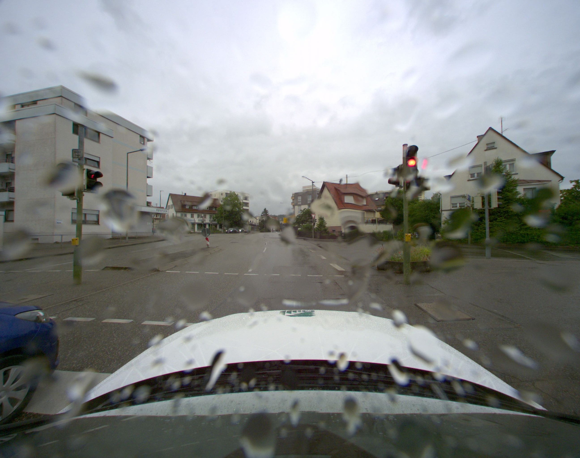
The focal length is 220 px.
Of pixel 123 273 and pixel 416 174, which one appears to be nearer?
pixel 416 174

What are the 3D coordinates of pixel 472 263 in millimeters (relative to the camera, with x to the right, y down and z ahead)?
(6535, 1291, 7969)

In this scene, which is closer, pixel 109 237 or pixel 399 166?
pixel 399 166

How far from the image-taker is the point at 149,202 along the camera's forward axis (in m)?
32.1

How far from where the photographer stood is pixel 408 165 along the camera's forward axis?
17.5 ft

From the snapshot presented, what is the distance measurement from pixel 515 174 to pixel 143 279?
94.4 ft

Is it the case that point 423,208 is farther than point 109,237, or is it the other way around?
point 423,208

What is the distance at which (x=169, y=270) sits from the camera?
25.5ft

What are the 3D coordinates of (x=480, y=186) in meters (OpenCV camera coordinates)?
(18.43, -4.05, 21.45)

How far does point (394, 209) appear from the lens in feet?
129

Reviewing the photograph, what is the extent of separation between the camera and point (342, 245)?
18.1 m

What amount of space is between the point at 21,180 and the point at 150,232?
13187 millimetres

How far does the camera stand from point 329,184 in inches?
1406

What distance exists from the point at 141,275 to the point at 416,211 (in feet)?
102

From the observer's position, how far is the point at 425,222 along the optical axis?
28408 millimetres

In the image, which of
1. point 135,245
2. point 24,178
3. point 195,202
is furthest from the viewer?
point 195,202

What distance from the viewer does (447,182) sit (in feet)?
76.4

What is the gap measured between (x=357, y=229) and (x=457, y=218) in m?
11.6

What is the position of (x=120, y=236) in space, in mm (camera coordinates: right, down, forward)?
(-21382, 1113, 26670)

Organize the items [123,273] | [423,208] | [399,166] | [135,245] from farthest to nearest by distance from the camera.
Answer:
[423,208], [135,245], [123,273], [399,166]

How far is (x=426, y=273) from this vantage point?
643cm

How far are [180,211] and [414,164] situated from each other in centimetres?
7552

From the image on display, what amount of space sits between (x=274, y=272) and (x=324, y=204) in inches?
1181
